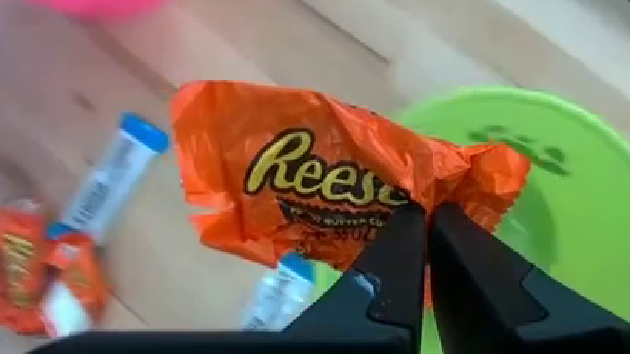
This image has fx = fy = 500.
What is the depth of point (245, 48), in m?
0.335
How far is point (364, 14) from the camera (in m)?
0.332
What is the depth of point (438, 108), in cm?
21.2
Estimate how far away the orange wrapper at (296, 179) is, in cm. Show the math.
True size ≈ 7.6 cm
Endpoints: (181, 165), (510, 205)
Apparent size = √((510 − 181)² + (205 − 165)²) = 331 px
Depth = focal length × true size ÷ apparent size = 500 × 7.6 ÷ 331 = 11.5 cm
